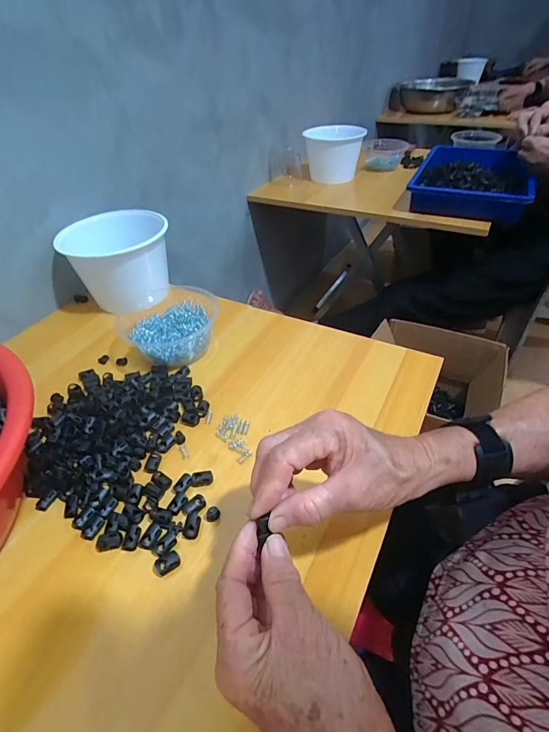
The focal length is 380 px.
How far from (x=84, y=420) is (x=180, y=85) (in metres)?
0.679

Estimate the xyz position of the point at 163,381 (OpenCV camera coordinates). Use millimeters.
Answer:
(-142, 20, 482)

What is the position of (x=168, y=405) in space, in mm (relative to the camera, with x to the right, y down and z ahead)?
(-127, 47, 448)

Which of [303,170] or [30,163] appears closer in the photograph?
[30,163]

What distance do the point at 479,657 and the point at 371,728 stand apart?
123 mm

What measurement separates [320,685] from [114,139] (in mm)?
742

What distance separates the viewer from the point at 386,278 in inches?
55.19

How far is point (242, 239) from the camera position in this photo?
1.052m

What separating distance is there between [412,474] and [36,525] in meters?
0.344

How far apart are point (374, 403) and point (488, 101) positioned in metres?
1.818

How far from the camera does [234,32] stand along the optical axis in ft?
2.561

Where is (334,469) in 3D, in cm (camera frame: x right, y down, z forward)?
(4.2, 7.2, 26.0)

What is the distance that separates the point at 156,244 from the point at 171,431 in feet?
1.010

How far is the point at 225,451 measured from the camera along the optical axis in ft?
1.337

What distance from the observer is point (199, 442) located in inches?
16.44

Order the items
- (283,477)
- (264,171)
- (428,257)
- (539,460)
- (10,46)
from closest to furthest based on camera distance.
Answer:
(283,477), (539,460), (10,46), (264,171), (428,257)

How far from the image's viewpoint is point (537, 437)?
30.4 cm

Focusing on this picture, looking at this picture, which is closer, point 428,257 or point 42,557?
point 42,557

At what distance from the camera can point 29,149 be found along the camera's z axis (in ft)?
1.722

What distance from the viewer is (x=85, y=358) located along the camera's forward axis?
53.3 cm

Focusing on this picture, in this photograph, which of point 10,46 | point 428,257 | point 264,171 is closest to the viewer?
point 10,46

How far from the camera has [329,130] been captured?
3.359ft
